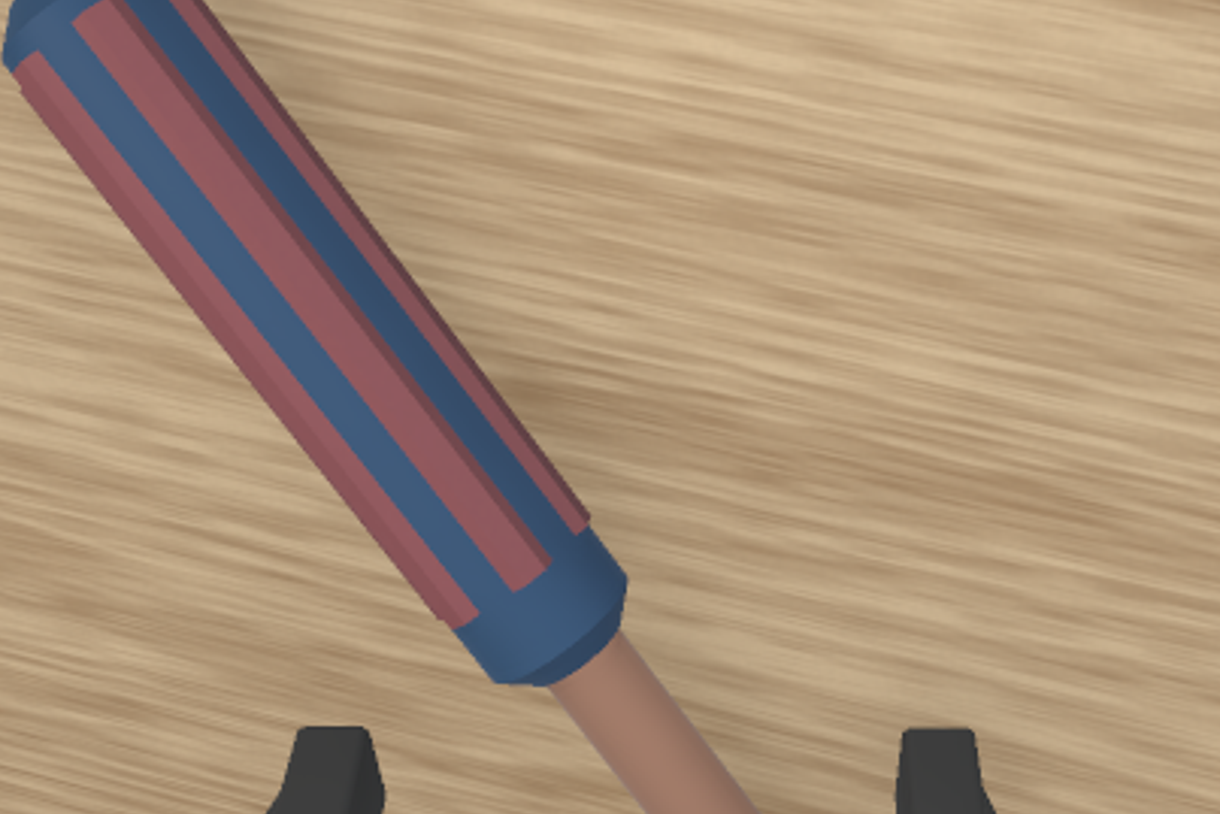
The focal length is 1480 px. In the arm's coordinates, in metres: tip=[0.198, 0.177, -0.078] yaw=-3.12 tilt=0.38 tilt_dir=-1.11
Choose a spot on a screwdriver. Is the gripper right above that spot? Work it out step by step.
Screwdriver: at (416, 443)
Where the gripper would land: (645, 744)
Gap right in the picture ≈ -0.016 m
Gap up in the picture ≈ 0.035 m
Picture right, in the arm's axes = (cos(yaw), sin(yaw)) = (cos(-3.12), sin(-3.12)) = (-1.000, -0.022)
Picture up, in the arm's axes = (-sin(yaw), cos(yaw)) = (0.022, -1.000)
Move = gap right × picture right + gap up × picture up = -0.016 × (-1.000, -0.022) + 0.035 × (0.022, -1.000) = (0.017, -0.035) m
Goal = tip + move = (0.198, 0.177) + (0.017, -0.035) = (0.215, 0.142) m
Distance to move = √(0.017² + (-0.035)²) = 0.039 m
Lined up (within 0.02 m)? 0.039 ≥ 0.02, so no
